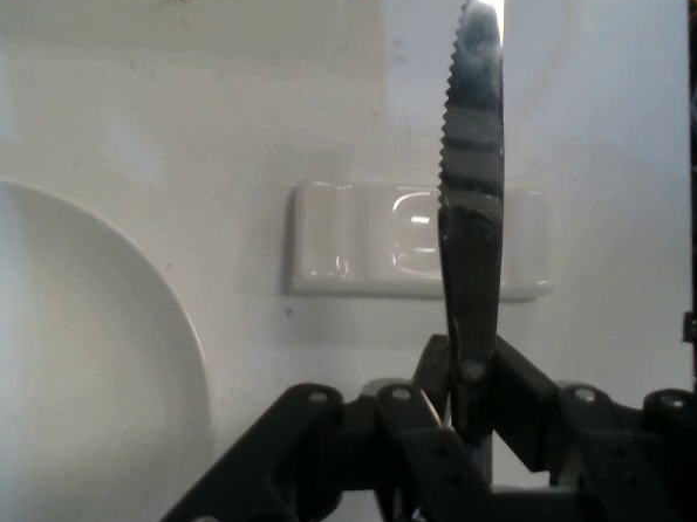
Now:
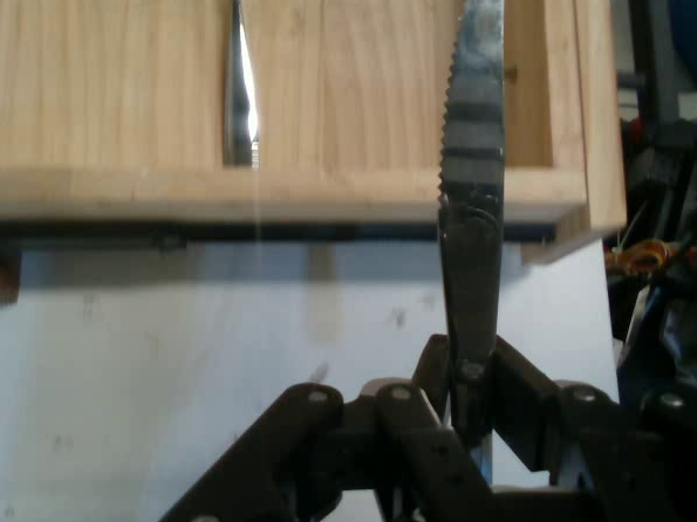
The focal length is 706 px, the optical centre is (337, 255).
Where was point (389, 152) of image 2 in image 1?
out of view
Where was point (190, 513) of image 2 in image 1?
on the gripper
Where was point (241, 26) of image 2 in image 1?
out of view
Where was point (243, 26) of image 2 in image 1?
out of view
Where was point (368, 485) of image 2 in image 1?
on the gripper
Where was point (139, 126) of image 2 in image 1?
out of view
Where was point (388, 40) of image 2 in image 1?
out of view
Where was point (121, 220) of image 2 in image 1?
out of view
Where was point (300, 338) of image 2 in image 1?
out of view
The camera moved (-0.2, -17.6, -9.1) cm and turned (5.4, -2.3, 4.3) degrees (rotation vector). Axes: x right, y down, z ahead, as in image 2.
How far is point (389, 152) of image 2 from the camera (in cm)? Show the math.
Same point in image 1: out of view, so can't triangulate
Estimated depth ≈ 41.2 cm
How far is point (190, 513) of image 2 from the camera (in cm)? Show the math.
Same point in image 1: it moves with the camera, so can't triangulate
Estimated depth ≈ 10.3 cm
